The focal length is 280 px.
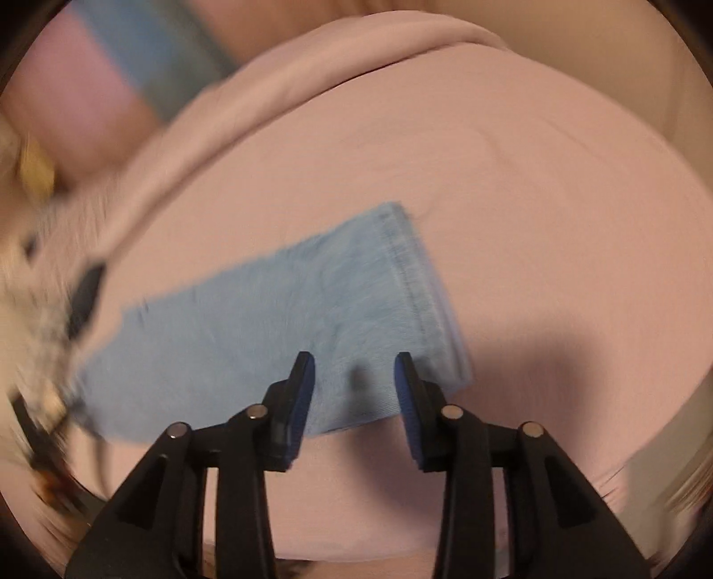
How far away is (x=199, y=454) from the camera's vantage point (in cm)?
6.5

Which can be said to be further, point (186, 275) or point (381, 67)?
point (381, 67)

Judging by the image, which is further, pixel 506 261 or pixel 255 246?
pixel 255 246

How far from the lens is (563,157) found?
0.486ft

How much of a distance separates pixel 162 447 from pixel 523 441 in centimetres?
11.1

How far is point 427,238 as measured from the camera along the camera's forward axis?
16.8 centimetres

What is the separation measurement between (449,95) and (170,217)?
0.507m

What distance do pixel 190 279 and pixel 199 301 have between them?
5.0 centimetres

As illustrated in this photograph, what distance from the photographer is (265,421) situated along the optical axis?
0.077 metres

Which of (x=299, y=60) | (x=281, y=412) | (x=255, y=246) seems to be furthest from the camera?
(x=299, y=60)

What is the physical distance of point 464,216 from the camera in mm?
164

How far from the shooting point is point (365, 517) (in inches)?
4.21

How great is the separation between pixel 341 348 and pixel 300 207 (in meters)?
0.147

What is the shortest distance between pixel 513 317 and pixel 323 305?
114 millimetres

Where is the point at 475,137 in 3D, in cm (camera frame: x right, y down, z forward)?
(10.2, -13.5, 19.5)

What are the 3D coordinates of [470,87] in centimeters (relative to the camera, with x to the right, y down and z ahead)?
(13.1, -24.0, 23.4)

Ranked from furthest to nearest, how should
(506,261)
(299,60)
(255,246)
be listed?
1. (299,60)
2. (255,246)
3. (506,261)

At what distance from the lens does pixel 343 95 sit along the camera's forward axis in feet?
1.137

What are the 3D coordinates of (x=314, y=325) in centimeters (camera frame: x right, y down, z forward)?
(-2.7, 2.0, 17.2)

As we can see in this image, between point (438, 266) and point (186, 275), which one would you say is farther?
point (186, 275)

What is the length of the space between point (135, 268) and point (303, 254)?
1.485 feet

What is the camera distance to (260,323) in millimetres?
192

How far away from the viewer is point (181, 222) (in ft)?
1.242
